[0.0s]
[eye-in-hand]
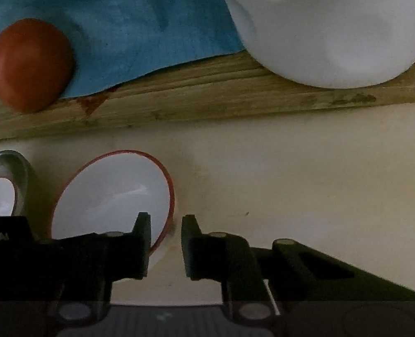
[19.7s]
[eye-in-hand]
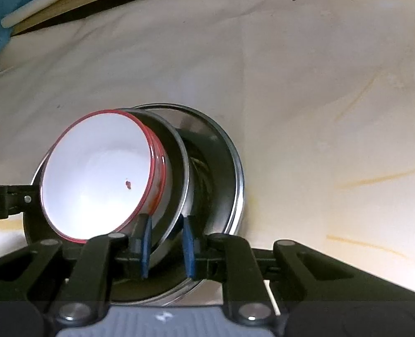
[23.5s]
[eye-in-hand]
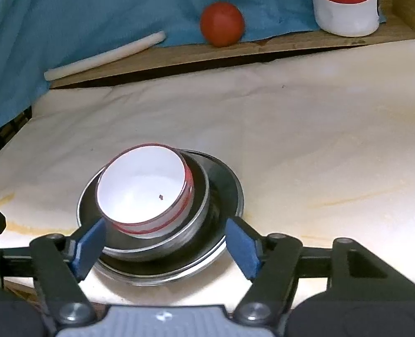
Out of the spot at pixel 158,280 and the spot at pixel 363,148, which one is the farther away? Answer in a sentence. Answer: It's the spot at pixel 363,148.
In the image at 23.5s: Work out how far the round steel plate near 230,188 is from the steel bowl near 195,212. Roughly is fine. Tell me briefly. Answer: ~5 cm
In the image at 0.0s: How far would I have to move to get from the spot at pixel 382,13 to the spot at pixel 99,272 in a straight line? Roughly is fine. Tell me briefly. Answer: ~13 cm
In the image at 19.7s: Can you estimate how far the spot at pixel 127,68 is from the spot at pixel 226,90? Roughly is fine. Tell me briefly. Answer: roughly 10 cm
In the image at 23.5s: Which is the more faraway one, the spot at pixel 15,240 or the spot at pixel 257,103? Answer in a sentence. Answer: The spot at pixel 257,103 lies farther out.
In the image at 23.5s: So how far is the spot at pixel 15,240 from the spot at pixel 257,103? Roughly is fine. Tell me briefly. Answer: Roughly 33 cm.
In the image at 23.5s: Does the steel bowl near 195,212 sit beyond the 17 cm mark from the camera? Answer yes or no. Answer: Yes.
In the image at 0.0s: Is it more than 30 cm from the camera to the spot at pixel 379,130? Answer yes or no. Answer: No.
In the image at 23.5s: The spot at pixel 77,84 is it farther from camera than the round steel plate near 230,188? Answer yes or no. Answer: Yes.
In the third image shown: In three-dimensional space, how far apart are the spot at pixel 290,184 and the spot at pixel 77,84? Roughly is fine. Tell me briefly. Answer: Somewhere around 39 cm.
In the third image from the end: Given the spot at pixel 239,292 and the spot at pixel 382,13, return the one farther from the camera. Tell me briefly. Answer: Looks like the spot at pixel 382,13.
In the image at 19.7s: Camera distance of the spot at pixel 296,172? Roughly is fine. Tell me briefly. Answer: Depth: 18 cm.
